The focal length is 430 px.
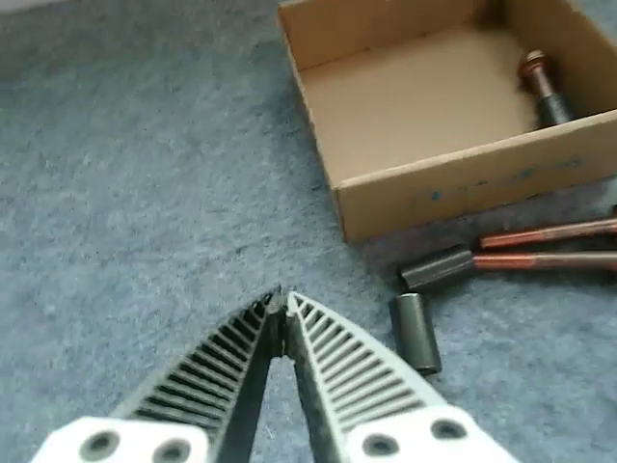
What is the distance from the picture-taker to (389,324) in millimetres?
211

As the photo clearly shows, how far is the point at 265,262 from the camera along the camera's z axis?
0.241 meters

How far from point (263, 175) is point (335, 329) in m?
0.178

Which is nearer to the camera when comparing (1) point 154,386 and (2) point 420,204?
(1) point 154,386

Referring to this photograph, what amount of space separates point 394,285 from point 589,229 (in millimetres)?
94

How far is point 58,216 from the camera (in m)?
0.288

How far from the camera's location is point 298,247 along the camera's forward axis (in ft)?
0.792

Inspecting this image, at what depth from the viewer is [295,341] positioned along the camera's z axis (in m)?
0.114

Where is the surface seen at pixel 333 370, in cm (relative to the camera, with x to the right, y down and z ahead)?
(0.5, 3.0, 9.5)

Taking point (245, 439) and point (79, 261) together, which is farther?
point (79, 261)

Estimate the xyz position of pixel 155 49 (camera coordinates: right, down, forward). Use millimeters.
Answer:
(-125, -149, 357)

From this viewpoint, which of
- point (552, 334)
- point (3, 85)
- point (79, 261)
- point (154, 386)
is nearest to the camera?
point (154, 386)

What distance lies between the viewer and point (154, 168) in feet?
0.961

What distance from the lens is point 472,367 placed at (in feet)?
0.638

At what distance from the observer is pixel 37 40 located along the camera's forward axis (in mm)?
398

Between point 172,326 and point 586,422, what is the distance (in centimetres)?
19.6

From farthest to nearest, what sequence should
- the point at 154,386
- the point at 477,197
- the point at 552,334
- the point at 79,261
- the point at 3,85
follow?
the point at 3,85
the point at 79,261
the point at 477,197
the point at 552,334
the point at 154,386

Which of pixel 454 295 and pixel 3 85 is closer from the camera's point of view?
pixel 454 295

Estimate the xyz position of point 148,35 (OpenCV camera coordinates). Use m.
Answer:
(-0.135, -0.166, 0.369)

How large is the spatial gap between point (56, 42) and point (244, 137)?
0.763 ft

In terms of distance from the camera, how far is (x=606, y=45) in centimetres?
21.6

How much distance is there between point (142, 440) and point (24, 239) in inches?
10.45

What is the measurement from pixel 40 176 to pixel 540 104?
1.078 ft
